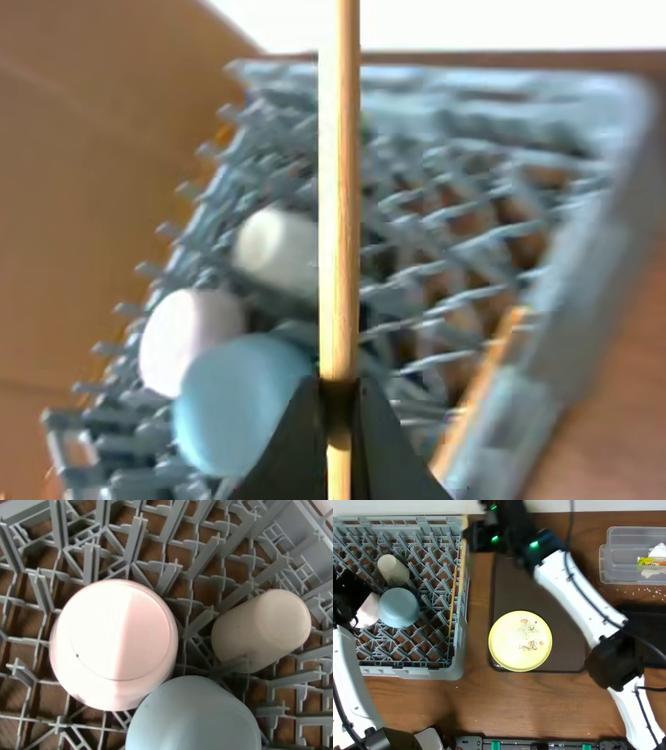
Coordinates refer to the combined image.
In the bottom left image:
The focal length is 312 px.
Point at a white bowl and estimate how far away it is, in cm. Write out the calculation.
Pixel: (113, 641)
Edges: (66, 690), (159, 597)
Size in the image = sqrt((159 - 66)**2 + (690 - 597)**2) = 132 px
Real size ~ 11.2 cm
Distance from the camera = focal length * real size / size in the image = 312 * 11.2 / 132 = 26.5 cm
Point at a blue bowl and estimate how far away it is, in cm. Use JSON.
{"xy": [193, 742], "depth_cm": 23.5}
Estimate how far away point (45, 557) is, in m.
0.344
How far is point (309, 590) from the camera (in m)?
0.407
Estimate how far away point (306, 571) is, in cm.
41.3
